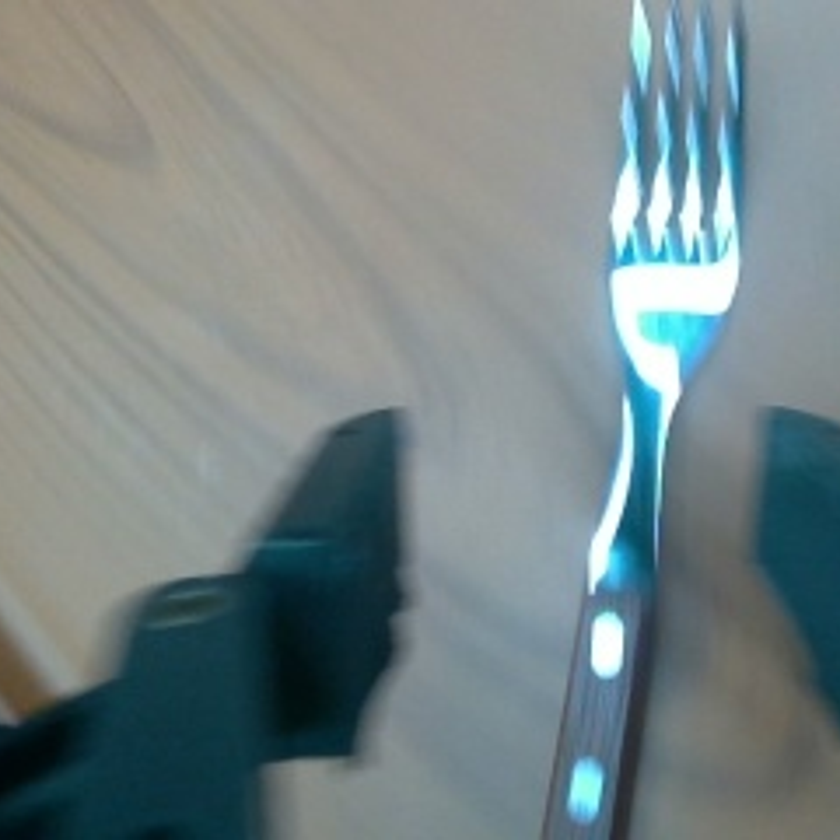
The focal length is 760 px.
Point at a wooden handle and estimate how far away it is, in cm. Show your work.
Location: (596, 750)
Opposite edges: (563, 708), (639, 720)
Apparent size = √((639 - 563)² + (720 - 708)²) = 77 px
Real size ≈ 1.5 cm
Distance from the camera = focal length · real size / apparent size = 760 · 1.5 / 77 = 14.8 cm
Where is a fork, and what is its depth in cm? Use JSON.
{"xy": [673, 225], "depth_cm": 15.0}
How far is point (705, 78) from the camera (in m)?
0.150
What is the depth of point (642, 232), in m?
0.152
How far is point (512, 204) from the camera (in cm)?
16.0
